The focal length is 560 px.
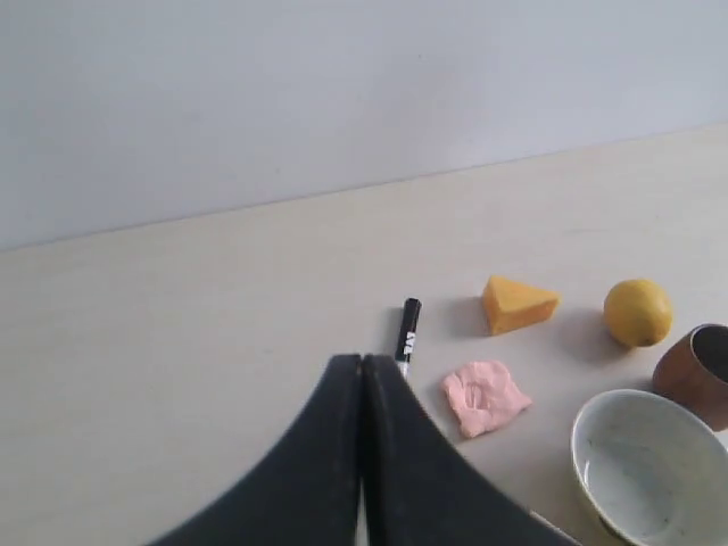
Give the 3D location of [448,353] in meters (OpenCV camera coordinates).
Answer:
(0.083, 0.101, 0.534)

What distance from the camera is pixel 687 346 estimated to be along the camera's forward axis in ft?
1.550

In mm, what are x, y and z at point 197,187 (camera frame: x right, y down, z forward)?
(-178, -66, 607)

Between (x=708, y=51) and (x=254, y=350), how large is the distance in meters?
0.683

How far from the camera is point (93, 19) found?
17.60 inches

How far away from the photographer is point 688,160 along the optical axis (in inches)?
31.09

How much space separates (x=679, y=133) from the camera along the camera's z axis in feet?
2.750

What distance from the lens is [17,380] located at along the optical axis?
0.481 metres

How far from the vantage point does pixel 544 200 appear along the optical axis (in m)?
0.705

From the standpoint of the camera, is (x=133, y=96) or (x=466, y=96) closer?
(x=133, y=96)

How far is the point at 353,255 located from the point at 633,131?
465 millimetres

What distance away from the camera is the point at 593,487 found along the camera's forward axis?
1.474 feet

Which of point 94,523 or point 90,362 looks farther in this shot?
point 90,362

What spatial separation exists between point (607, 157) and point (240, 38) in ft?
1.748

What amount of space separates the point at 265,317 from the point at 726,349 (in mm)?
415

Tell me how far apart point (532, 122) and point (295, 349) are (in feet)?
1.395

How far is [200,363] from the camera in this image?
1.659 ft

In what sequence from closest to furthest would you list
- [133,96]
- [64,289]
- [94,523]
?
[94,523] < [133,96] < [64,289]

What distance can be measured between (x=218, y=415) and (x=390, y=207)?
317 mm

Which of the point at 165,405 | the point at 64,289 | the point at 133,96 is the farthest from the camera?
the point at 64,289

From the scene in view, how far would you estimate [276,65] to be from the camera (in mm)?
533

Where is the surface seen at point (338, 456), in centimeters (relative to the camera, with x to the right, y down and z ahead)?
(-0.3, 2.9, 7.7)

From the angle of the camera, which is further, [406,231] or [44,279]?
[406,231]
